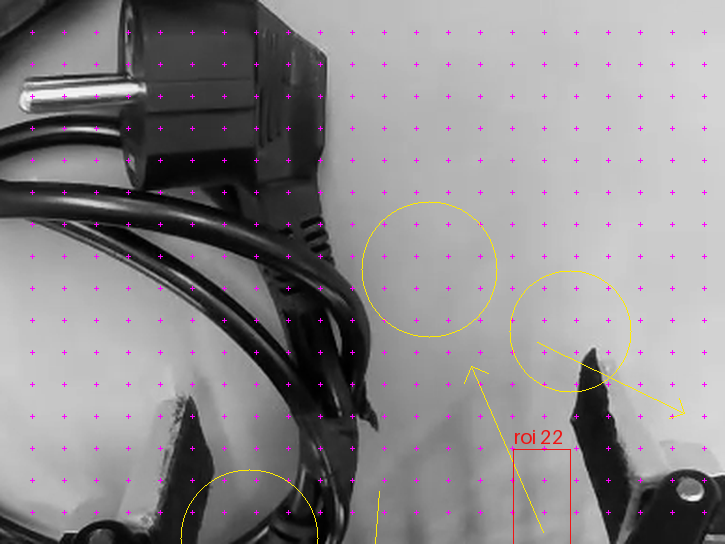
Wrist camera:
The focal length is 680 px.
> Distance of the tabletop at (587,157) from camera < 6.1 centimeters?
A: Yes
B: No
B: No
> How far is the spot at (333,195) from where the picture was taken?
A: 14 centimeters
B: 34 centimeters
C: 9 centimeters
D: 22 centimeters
A: 14 centimeters
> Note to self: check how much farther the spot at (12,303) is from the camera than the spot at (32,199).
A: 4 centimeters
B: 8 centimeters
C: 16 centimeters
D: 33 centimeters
A: 4 centimeters
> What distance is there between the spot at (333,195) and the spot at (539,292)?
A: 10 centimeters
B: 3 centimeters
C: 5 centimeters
C: 5 centimeters
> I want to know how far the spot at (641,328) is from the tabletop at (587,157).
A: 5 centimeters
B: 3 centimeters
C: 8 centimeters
A: 5 centimeters
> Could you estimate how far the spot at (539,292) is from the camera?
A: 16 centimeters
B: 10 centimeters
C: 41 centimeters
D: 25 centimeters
A: 16 centimeters
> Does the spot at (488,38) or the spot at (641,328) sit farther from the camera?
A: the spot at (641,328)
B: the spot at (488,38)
A: the spot at (641,328)
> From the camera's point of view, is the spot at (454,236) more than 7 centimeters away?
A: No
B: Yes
B: Yes
